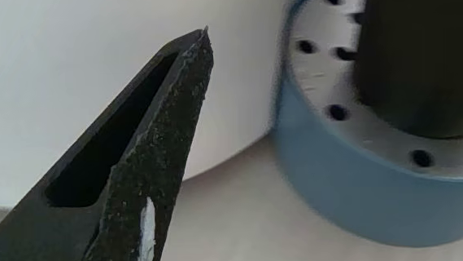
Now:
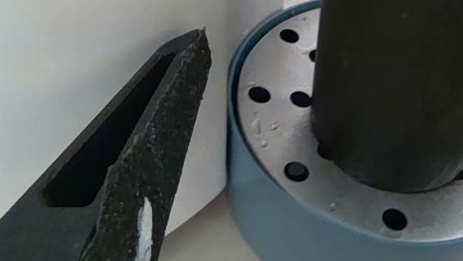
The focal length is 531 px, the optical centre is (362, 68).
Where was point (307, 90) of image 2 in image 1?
[349, 47]
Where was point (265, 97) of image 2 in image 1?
[312, 49]
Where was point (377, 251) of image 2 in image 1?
[405, 186]
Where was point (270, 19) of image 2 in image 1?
out of view
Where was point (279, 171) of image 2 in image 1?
[323, 111]
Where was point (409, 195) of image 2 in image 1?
[436, 140]
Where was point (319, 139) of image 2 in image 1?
[358, 87]
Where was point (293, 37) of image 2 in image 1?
[336, 0]
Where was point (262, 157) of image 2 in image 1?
[308, 98]
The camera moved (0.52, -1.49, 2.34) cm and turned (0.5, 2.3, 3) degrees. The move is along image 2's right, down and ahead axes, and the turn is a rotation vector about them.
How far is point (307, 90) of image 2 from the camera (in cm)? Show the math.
Match in image 1: (349, 47)
Lens distortion: small
With the camera's turn undone = (349, 47) rotated by (-0.5, -2.3, -3) degrees = (327, 53)
Disparity in y = 53 - 90 = -37 px
Pixels from centre = 53 - 68 = -15 px
Depth = (focal length × move down - pixels from centre × move ahead) / disparity = (531 × (-1.49) - (-15) × 2.34) / (-37) = (-791.19 - (-35.1)) / (-37) = -756.09 / (-37) = 20.4 cm
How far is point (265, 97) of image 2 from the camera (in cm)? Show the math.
Match in image 1: (312, 49)
Lens distortion: small
With the camera's turn undone = (312, 49) rotated by (-0.5, -2.3, -3) degrees = (290, 57)
Disparity in y = 57 - 97 = -40 px
Pixels from centre = 57 - 68 = -11 px
Depth = (focal length × move down - pixels from centre × move ahead) / disparity = (531 × (-1.49) - (-11) × 2.34) / (-40) = (-791.19 - (-25.74)) / (-40) = -765.45 / (-40) = 19.1 cm
